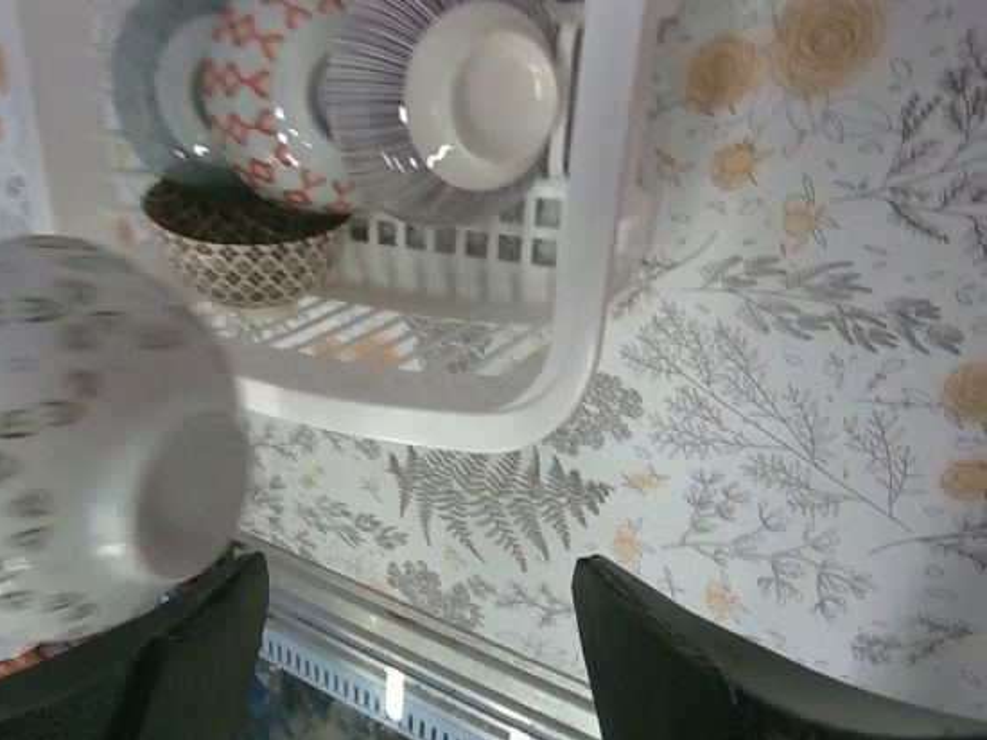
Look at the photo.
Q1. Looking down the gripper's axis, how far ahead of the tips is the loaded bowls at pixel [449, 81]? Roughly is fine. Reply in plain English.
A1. The loaded bowls at pixel [449, 81] is 19 centimeters ahead.

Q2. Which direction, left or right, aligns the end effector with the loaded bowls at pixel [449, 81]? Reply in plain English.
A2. Right, no doubt.

